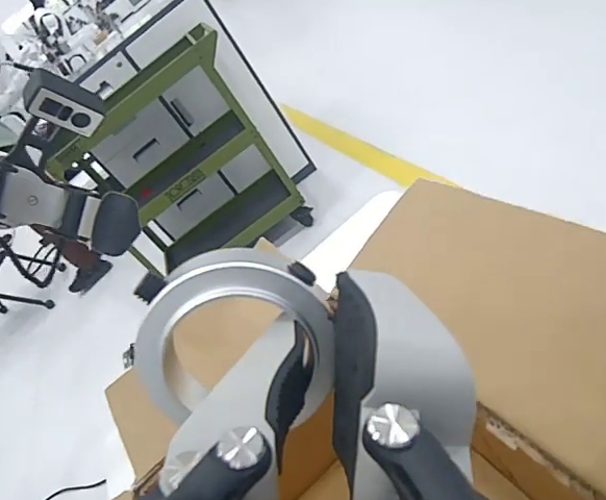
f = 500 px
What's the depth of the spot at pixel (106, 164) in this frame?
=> 6.2 feet
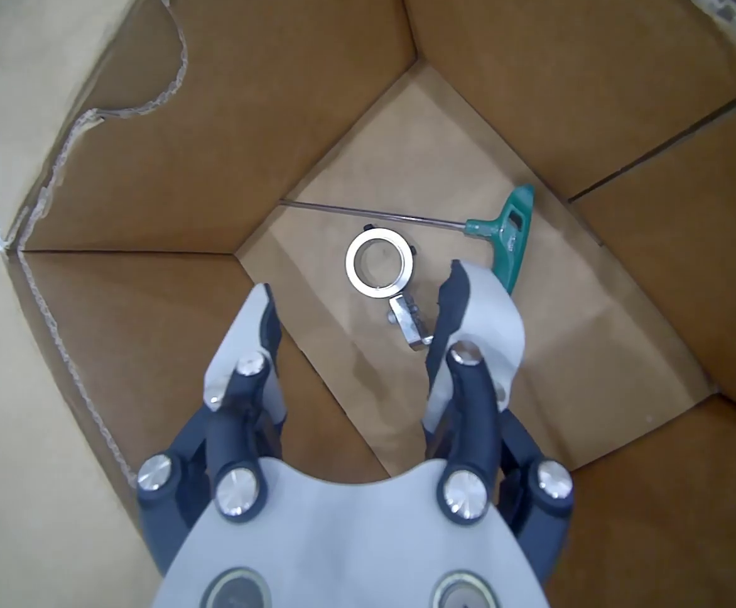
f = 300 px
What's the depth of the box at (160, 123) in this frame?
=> 0.4 feet
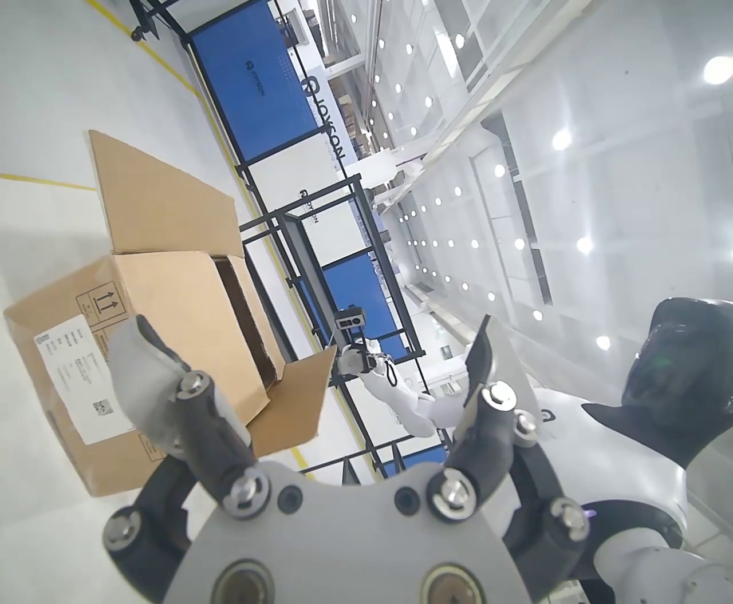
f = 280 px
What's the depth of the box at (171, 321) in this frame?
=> 1.0 feet
